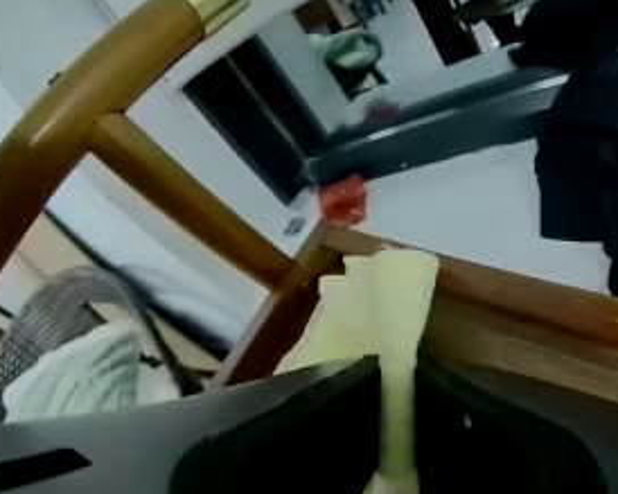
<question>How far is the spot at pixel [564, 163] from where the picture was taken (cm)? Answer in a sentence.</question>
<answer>From where the picture was taken, the spot at pixel [564, 163] is about 33.8 cm away.</answer>
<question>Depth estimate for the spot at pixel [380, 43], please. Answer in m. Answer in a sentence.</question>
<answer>From where the picture was taken, the spot at pixel [380, 43] is about 1.105 m away.</answer>
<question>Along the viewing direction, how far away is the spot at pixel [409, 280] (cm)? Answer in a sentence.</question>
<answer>The range from the camera to the spot at pixel [409, 280] is 11.2 cm.</answer>
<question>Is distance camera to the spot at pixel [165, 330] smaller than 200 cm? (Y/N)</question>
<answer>Y</answer>
